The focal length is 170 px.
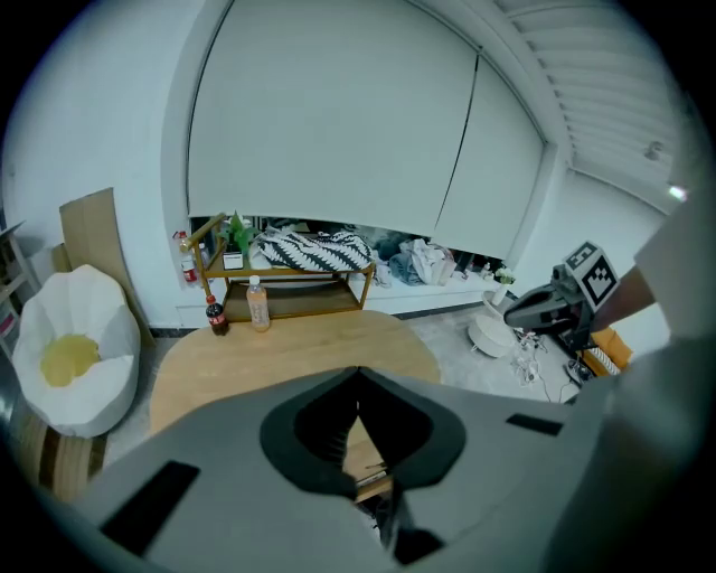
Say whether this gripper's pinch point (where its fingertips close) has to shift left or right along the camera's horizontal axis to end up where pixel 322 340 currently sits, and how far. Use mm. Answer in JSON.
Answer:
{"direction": "left", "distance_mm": 143}

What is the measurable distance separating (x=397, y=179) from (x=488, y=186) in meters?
1.084

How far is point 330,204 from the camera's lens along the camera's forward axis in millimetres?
960

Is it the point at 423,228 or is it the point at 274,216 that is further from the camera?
the point at 423,228

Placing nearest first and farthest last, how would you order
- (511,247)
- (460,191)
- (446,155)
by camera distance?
(446,155) < (460,191) < (511,247)

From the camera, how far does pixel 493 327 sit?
4.529ft

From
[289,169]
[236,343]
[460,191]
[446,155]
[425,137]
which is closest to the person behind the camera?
[236,343]

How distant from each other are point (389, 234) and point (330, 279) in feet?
2.958

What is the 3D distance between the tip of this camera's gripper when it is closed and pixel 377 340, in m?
0.603

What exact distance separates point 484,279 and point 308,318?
7.647ft

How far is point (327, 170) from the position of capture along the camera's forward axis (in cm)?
84.1

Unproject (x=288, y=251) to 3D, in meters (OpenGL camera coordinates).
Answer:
(-0.244, 0.124, -0.559)

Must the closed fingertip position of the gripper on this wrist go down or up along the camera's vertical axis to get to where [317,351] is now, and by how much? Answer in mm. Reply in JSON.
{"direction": "down", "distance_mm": 183}

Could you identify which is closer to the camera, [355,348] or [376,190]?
[355,348]

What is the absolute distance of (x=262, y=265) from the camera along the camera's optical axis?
1.853 feet

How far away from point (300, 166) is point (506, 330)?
221.2 centimetres

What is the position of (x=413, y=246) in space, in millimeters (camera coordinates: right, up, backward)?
(462, 333, -1347)

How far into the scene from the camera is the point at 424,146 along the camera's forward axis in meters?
0.914

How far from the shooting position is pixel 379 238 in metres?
1.606

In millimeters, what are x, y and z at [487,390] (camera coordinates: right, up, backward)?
(1019, -816, -1014)

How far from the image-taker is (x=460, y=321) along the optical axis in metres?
1.760

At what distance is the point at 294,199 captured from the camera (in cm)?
87.3

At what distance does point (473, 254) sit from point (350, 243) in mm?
1860

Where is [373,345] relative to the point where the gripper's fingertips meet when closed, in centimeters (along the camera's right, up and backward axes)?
(5.3, -18.3, -54.6)

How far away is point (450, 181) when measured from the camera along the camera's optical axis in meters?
1.135

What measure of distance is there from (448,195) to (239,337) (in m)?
1.649

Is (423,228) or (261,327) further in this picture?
(423,228)
